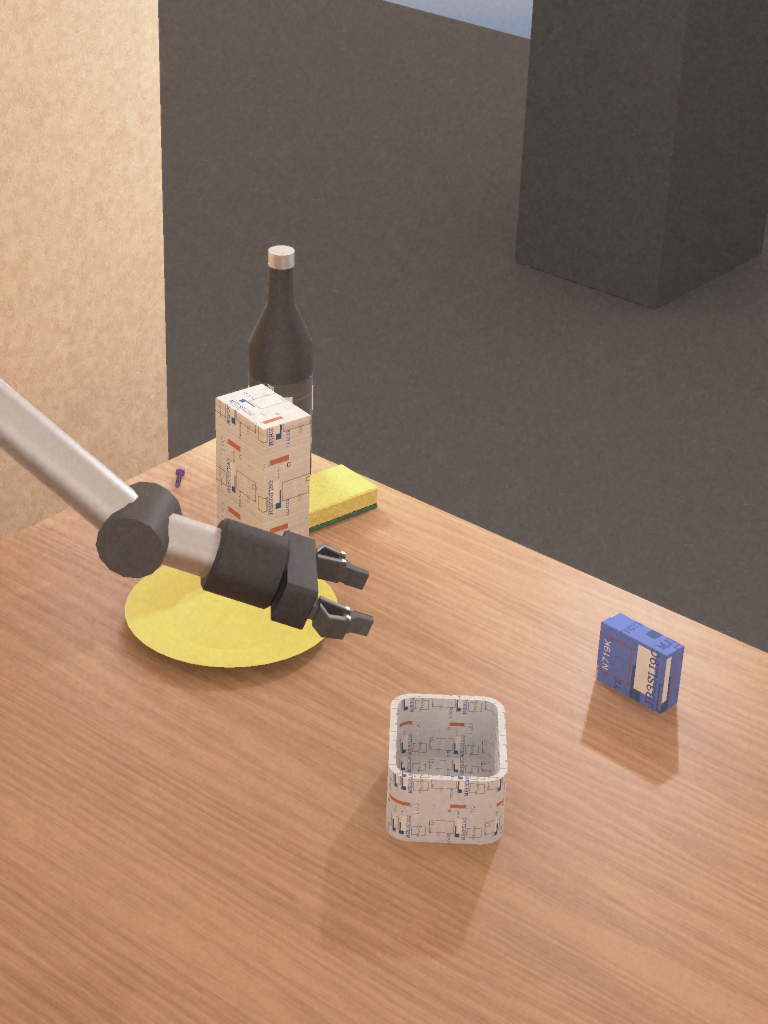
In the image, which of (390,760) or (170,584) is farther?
(170,584)

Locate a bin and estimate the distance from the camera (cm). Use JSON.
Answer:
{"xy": [447, 750], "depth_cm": 193.8}

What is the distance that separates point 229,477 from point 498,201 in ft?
12.181

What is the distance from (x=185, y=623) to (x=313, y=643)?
146 mm

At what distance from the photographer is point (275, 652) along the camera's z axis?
6.806 ft

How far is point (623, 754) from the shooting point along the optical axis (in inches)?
77.20

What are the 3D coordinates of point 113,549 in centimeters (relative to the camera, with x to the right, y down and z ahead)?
(-24.2, 3.4, 178.7)

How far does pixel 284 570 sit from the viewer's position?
181.2 centimetres

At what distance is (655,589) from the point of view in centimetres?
399.4

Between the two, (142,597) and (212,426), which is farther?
(212,426)

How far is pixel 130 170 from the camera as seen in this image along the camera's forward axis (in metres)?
2.450

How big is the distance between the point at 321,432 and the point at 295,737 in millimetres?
2600

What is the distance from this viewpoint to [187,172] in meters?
5.963

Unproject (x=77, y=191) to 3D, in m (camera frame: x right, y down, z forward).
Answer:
(-0.367, -0.384, 2.393)

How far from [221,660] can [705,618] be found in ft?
6.608

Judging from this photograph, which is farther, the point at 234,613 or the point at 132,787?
the point at 234,613

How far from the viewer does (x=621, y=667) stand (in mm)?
2038

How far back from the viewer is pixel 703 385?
4814mm
